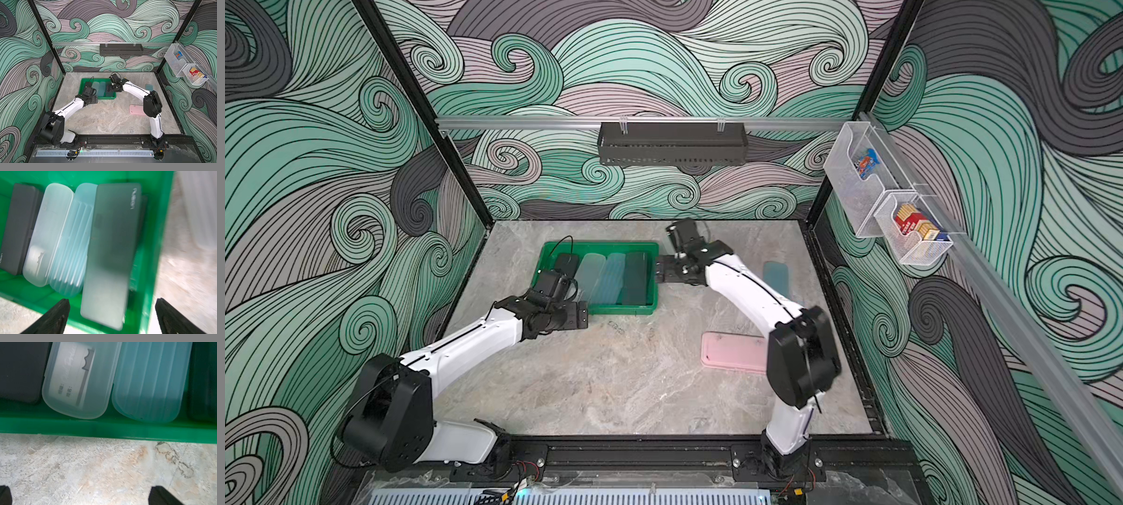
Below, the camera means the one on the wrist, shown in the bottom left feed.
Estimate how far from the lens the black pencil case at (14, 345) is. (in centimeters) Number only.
12.8
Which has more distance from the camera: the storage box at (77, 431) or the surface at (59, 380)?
surface at (59, 380)
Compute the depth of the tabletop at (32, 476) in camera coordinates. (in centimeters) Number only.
16.1
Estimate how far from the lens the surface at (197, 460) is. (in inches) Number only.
8.2
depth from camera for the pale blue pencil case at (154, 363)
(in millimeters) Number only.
171
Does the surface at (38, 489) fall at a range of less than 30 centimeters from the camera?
yes
